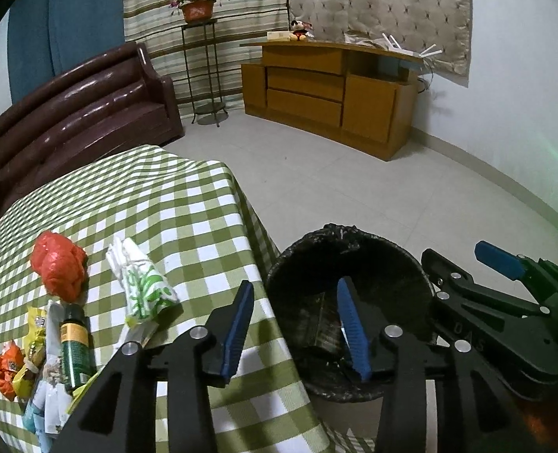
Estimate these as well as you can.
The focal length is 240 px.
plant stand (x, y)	[203, 65]
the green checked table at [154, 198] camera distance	22 cm
